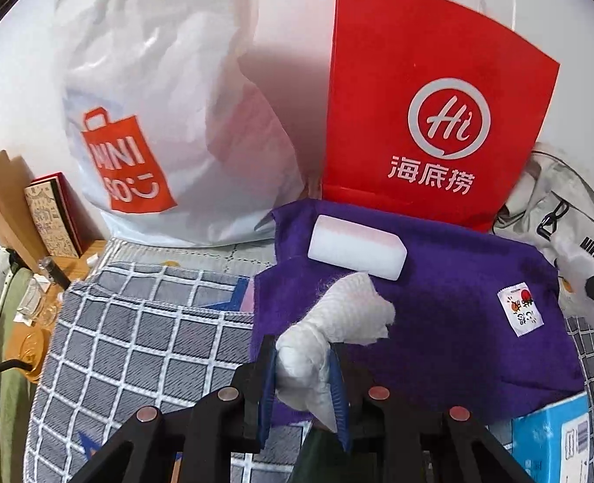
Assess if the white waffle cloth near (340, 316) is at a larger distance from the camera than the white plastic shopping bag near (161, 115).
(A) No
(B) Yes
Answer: (A)
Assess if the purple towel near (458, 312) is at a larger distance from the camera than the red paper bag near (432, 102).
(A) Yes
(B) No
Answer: (A)
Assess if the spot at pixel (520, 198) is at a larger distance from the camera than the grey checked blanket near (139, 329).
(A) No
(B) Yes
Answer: (B)
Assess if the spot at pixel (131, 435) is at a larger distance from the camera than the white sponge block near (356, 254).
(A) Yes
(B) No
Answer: (B)
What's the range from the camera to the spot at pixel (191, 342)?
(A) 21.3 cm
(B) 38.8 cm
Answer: (A)
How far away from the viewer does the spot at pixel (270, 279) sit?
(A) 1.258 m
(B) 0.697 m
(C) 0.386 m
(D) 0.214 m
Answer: (D)
